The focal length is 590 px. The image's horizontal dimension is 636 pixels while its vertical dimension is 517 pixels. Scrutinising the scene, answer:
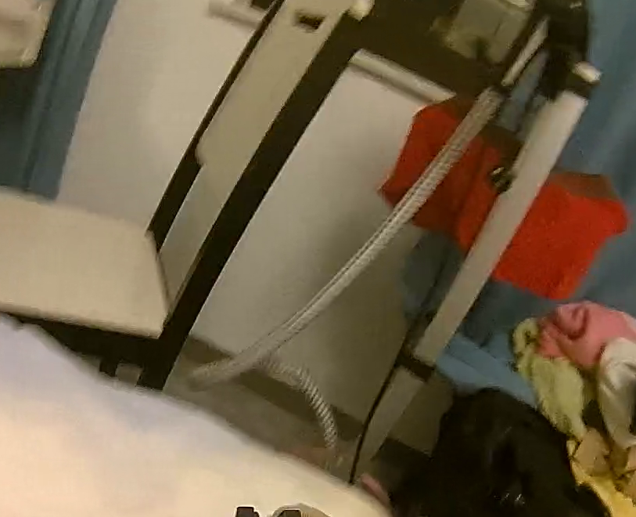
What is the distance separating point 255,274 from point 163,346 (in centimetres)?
60.6

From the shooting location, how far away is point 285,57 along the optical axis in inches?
35.74

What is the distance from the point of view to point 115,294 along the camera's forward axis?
2.917ft

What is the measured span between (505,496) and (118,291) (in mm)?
702

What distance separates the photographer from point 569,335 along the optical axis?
1.06 m

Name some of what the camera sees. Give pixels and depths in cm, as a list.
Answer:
- red cloth (555,238): 89.5 cm
- white chair (44,258): 89.1 cm

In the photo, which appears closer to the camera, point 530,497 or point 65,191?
point 530,497

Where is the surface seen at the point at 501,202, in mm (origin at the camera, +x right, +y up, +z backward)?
(248, 83, -767)

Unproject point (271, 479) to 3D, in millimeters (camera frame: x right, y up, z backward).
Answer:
(-22, -109, -274)

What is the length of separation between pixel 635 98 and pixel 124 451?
1.32 m

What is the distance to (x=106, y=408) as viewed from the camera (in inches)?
10.21

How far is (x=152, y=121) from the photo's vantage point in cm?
146.7

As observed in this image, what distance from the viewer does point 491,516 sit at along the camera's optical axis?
839mm

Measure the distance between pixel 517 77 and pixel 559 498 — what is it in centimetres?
63.7

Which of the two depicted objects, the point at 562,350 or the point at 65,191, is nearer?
the point at 562,350

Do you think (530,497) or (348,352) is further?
(348,352)

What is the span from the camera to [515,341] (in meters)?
1.15

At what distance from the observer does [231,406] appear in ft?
4.48
